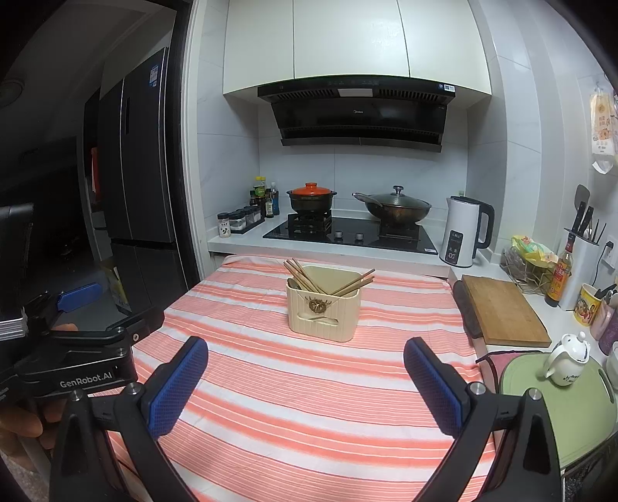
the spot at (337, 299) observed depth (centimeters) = 48.1
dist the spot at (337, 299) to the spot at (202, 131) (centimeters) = 92.6
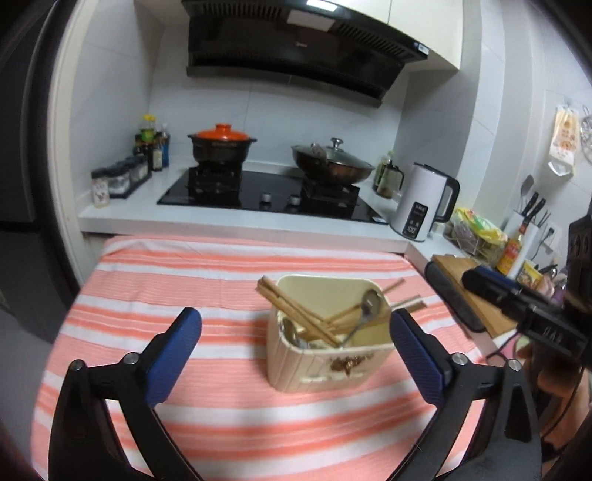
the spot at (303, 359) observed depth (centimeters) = 22.3
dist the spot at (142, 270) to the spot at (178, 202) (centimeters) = 25.0
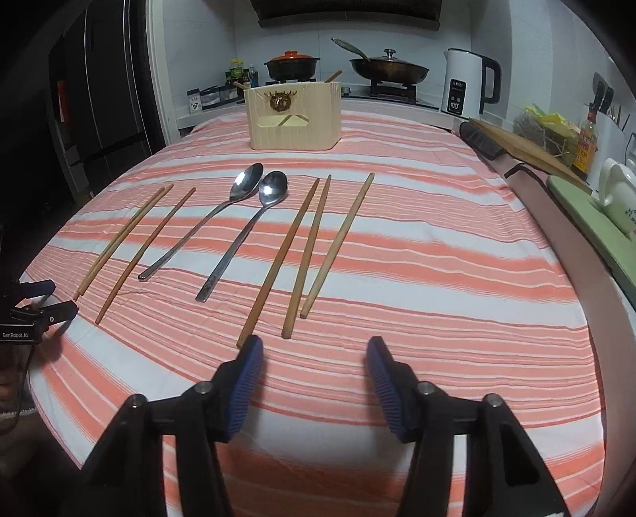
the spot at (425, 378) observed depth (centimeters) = 12.0
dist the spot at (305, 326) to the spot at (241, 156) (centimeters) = 36.2
